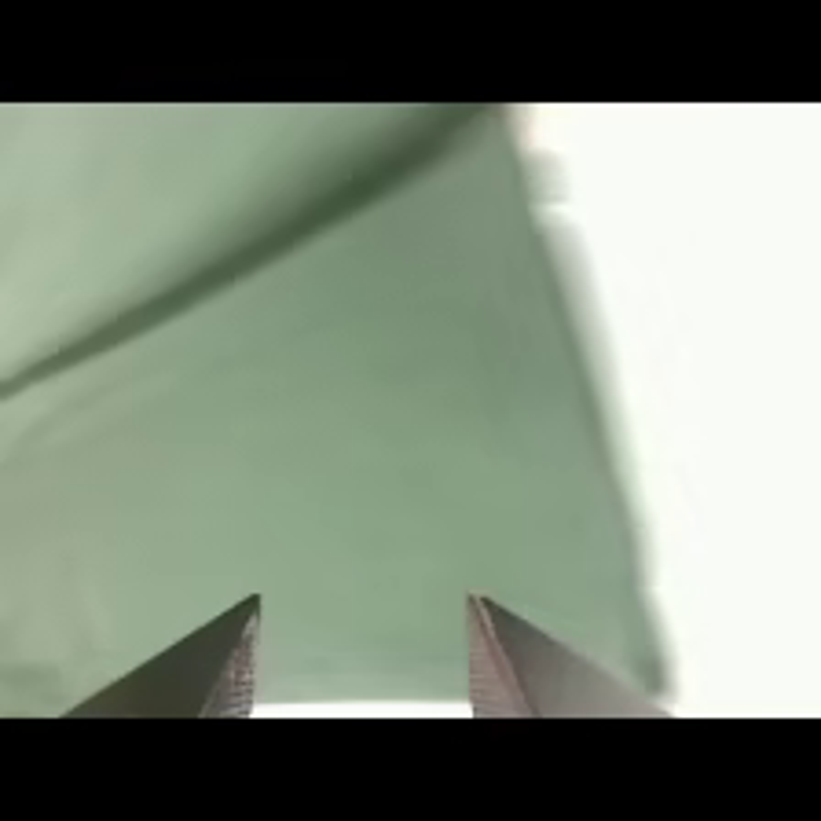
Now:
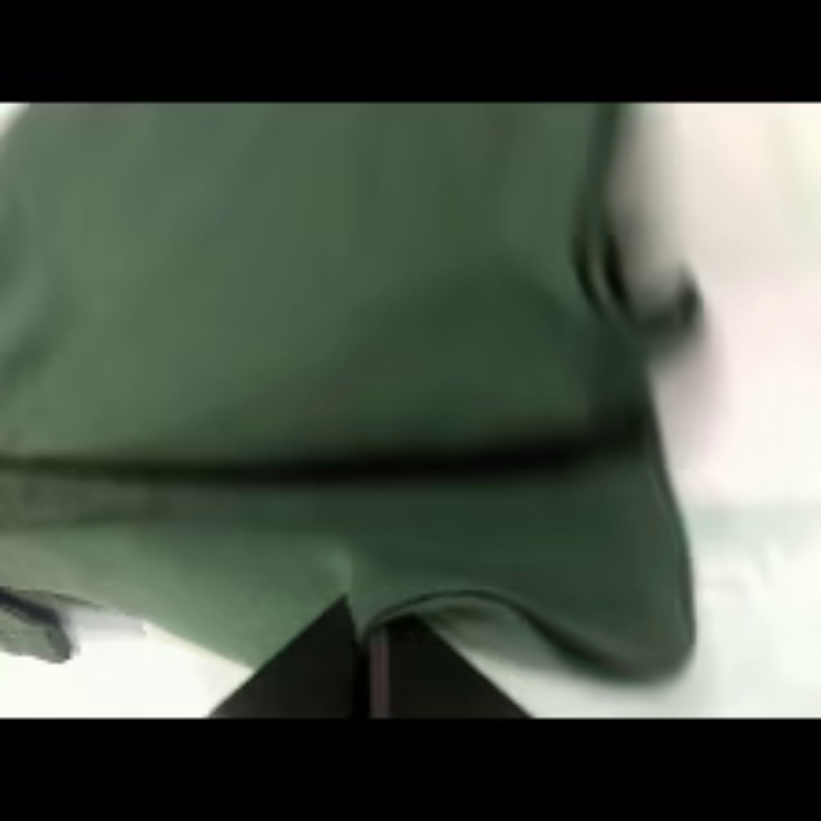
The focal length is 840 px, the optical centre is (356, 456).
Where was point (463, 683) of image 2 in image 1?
on the gripper
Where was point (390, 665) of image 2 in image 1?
on the gripper
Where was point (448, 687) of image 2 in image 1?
on the gripper
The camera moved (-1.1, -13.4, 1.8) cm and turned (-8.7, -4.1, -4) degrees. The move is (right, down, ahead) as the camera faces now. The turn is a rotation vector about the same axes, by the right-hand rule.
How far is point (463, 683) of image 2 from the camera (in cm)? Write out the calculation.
In image 1: it moves with the camera, so can't triangulate
Depth by eye ≈ 14.3 cm
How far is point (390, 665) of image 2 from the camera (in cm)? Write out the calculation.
In image 1: it moves with the camera, so can't triangulate
Depth by eye ≈ 15.7 cm
